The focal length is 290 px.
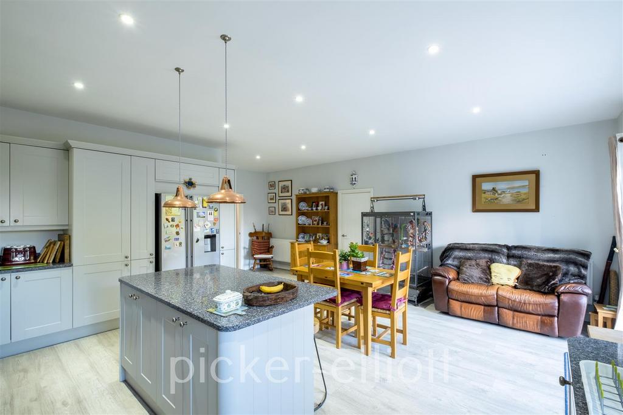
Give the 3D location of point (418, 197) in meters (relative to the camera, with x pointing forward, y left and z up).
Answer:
(5.09, -1.88, 0.18)

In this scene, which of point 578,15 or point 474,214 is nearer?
point 578,15

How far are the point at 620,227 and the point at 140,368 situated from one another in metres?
4.85

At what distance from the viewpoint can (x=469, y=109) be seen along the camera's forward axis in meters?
3.34

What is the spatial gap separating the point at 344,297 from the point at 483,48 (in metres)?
2.56

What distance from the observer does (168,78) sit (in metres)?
2.55

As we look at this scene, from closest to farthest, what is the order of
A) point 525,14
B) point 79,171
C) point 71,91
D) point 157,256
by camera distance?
point 525,14, point 71,91, point 79,171, point 157,256

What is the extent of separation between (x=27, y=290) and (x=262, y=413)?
10.1ft

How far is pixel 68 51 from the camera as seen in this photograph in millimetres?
2125

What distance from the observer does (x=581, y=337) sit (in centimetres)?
138

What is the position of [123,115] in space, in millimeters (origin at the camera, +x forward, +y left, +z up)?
(3439, 2225, 1093)

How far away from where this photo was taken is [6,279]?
2.97 m

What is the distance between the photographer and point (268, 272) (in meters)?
7.17

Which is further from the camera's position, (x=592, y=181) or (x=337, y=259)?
(x=592, y=181)

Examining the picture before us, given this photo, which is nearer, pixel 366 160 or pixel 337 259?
pixel 337 259

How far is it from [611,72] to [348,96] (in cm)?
221

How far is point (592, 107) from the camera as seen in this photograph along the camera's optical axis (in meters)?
3.29

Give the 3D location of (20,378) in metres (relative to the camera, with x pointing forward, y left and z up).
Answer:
(2.61, 2.61, -1.53)

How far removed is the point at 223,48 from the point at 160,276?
2.00 meters

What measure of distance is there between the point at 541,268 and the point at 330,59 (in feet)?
12.2

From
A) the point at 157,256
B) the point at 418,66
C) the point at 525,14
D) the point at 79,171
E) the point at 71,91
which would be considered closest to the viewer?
the point at 525,14

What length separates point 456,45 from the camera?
207 cm

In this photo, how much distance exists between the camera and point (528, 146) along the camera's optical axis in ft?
14.1
